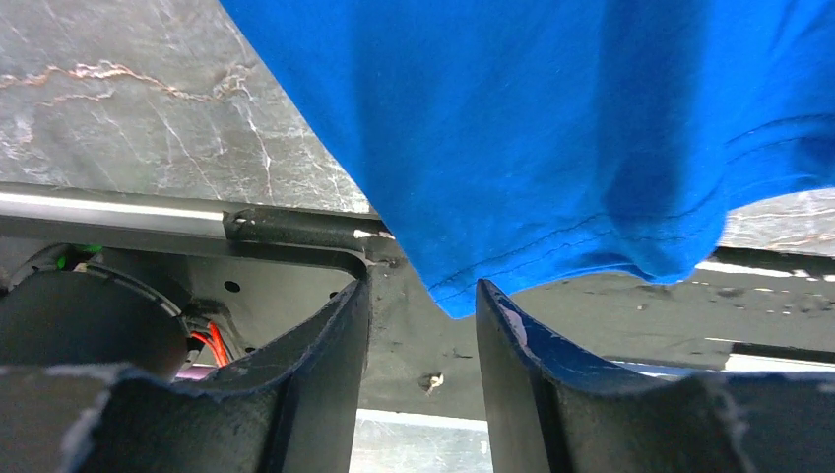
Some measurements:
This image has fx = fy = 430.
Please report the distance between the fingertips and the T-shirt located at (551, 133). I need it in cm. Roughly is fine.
Approximately 7 centimeters.
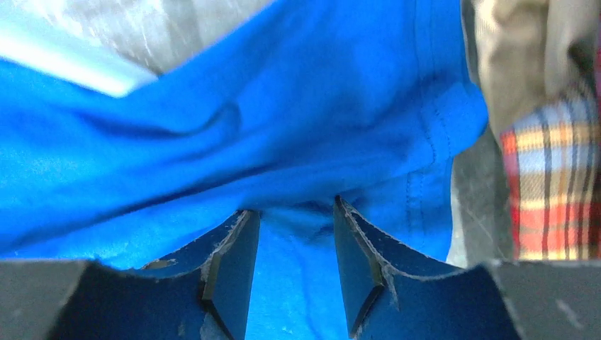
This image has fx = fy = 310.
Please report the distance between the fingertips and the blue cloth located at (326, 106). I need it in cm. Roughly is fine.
Approximately 5 centimeters.
